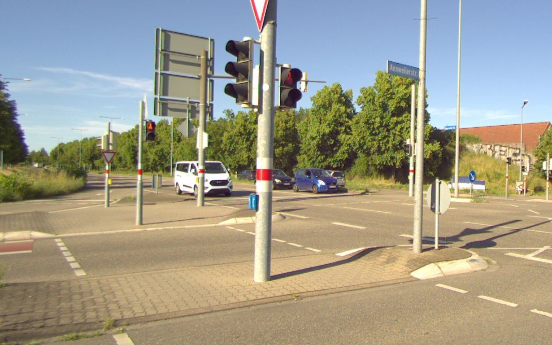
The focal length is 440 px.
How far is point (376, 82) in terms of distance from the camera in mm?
46804

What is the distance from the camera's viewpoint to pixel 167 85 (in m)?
18.6

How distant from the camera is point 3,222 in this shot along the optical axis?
12253 mm

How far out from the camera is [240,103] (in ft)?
19.4

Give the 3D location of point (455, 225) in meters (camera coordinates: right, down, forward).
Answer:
(4.81, 1.37, 11.36)

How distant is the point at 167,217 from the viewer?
14013 millimetres

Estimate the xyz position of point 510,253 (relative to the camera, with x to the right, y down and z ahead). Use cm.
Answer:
(431, 144, 765)

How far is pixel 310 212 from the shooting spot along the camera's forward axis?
14.9 m

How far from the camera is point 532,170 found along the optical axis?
1702 inches

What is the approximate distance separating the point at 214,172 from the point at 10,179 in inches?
385

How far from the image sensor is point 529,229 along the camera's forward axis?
34.2 ft

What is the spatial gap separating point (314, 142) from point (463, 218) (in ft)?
133

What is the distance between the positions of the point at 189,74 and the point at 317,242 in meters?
12.1

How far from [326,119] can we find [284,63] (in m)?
47.1

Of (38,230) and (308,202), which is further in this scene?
(308,202)

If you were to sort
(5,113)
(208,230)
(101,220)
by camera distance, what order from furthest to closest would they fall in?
(5,113) → (101,220) → (208,230)

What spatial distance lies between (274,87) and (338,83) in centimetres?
5081

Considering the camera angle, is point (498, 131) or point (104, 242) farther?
point (498, 131)

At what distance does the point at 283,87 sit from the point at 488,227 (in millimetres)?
7694

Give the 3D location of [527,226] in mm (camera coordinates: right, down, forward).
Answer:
(6581, 1370, 10846)

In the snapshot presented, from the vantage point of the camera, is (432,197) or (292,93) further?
(432,197)

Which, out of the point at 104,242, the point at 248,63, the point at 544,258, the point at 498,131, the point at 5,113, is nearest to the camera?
the point at 248,63

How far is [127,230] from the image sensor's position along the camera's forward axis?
37.7 ft
